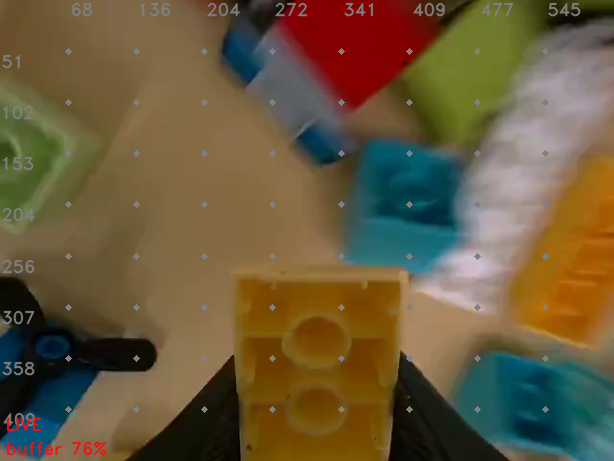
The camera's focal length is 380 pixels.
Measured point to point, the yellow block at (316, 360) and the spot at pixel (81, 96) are 10.3cm apart.
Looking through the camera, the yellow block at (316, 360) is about 7.6cm away.
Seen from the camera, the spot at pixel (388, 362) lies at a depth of 7.5cm.
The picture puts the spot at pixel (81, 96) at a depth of 11.1cm.
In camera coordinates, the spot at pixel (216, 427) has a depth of 6.2cm.
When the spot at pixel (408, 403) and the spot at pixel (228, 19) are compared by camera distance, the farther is the spot at pixel (228, 19).
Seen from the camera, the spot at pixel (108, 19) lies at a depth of 10.6cm.
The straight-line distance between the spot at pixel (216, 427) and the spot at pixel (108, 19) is 11.2cm.
